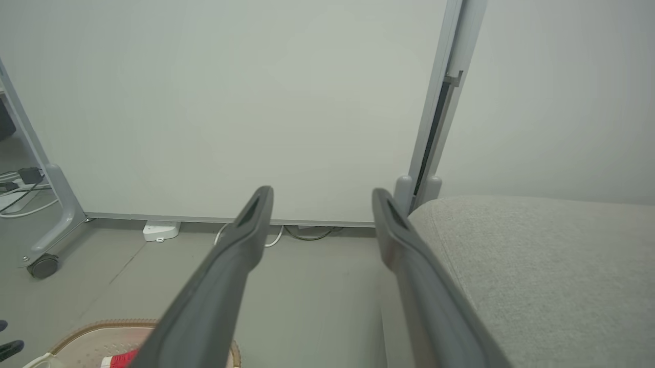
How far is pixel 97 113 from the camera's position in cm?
56.5

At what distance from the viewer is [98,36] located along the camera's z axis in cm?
48.3

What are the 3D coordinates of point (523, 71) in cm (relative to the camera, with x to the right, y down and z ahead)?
(42.0, -23.4, 50.8)

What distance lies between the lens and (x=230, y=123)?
578mm

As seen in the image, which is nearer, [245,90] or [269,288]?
[245,90]

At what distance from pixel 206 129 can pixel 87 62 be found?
0.27 m

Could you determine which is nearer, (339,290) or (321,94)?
(321,94)

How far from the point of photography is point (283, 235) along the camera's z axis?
2.576ft

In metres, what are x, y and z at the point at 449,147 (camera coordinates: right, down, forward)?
(0.304, -0.085, 0.608)

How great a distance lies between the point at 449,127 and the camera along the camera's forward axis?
579mm

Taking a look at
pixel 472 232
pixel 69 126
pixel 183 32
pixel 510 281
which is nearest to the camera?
pixel 510 281

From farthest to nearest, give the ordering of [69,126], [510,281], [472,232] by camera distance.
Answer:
[69,126]
[472,232]
[510,281]

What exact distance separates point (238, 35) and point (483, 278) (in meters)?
0.56

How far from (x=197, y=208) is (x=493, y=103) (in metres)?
0.80

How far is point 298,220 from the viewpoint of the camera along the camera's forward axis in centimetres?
72.7

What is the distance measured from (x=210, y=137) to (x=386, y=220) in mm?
603

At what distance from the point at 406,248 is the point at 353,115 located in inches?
20.66

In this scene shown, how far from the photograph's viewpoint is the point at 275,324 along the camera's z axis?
1.789 feet

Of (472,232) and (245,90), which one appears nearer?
(472,232)

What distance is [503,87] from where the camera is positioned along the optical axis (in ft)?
1.73

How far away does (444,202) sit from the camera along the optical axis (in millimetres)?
391

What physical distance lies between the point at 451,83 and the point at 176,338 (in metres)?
0.62

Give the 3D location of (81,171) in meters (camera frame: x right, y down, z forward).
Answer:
(-0.659, -0.027, 0.648)
